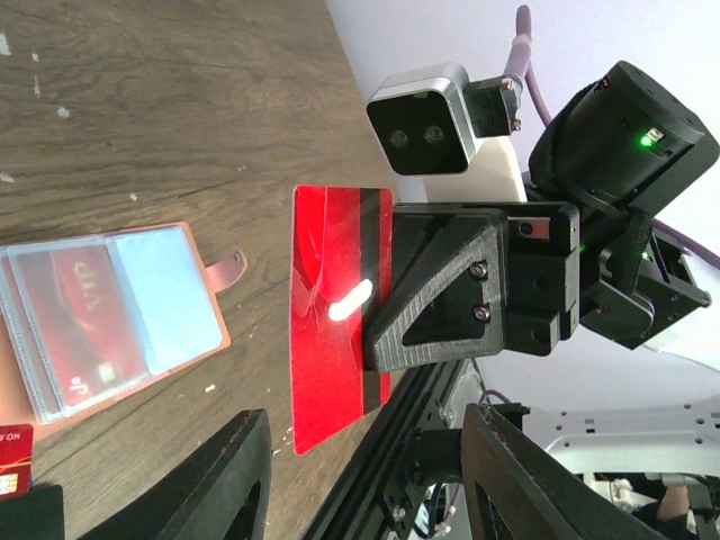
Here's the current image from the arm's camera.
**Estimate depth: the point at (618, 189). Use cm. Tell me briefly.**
Estimated at 23.7cm.

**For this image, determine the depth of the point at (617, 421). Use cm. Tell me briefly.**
Roughly 43.0cm from the viewpoint.

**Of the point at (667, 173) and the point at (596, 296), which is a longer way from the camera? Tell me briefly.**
Looks like the point at (596, 296).

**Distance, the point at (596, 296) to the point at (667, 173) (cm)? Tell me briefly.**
7.7cm

